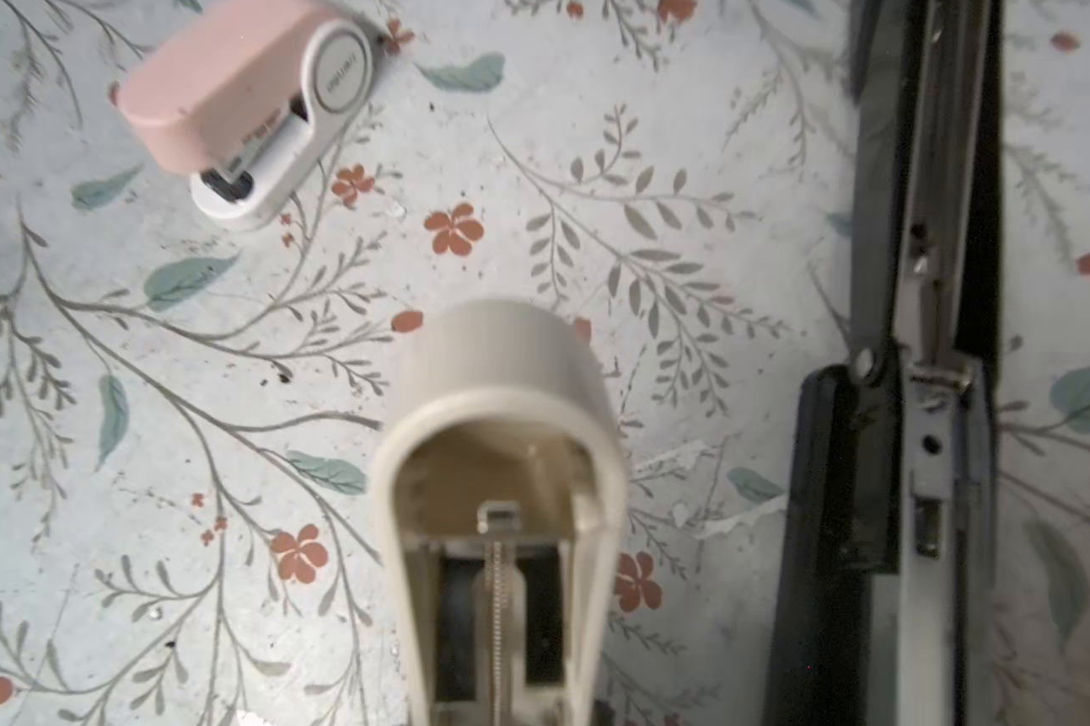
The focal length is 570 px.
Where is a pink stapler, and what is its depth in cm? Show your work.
Pixel: (240, 100)
Edges: (179, 172), (322, 1)
Apparent span = √((322 − 179)² + (172 − 1)²) = 223 px
Physical span ≈ 5.8 cm
Distance = focal length × physical span / apparent span = 570 × 5.8 / 223 = 14.8 cm
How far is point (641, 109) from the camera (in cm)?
16.6
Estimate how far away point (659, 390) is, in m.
0.150
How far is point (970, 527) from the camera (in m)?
0.110
